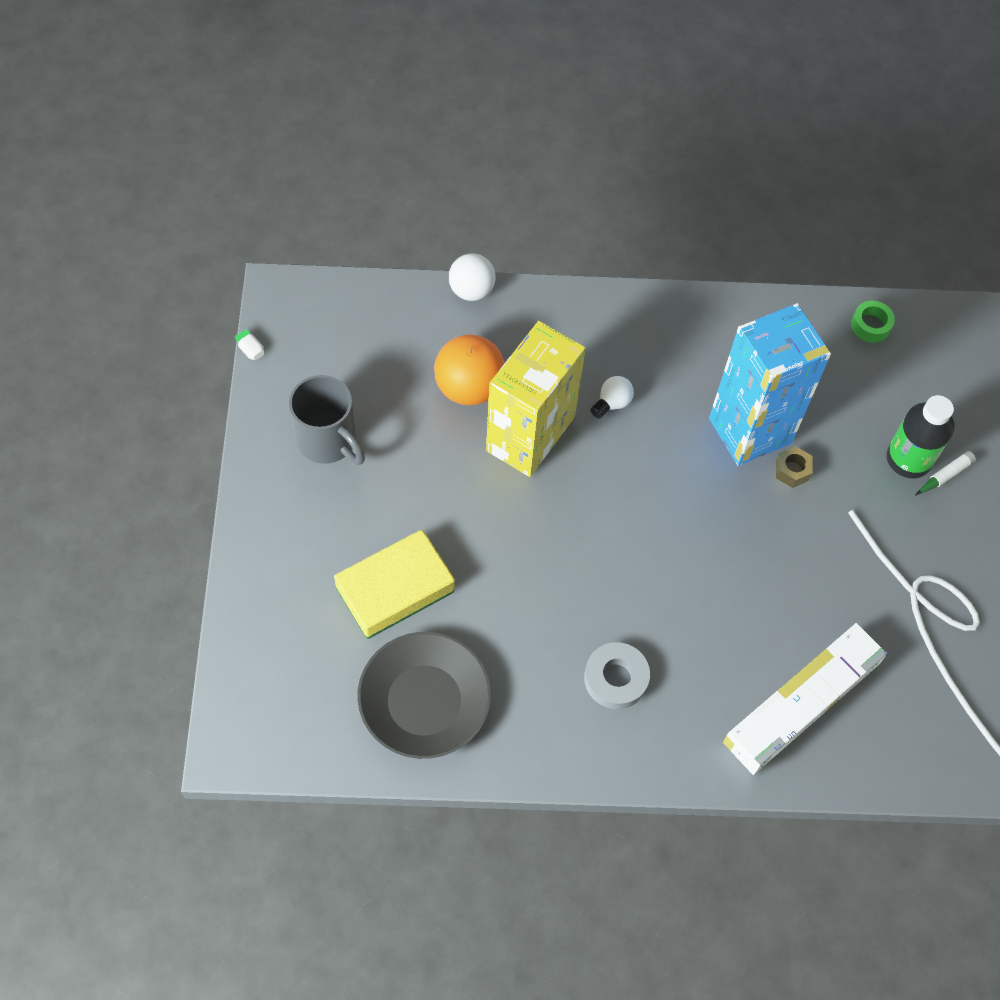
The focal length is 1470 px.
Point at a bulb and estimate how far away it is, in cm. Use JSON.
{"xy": [613, 396], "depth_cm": 171.4}
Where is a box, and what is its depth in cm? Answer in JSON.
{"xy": [534, 398], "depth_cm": 156.8}
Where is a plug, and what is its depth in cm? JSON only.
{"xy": [250, 345], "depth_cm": 174.7}
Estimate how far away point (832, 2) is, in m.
3.33
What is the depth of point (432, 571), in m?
1.61
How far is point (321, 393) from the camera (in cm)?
168.7
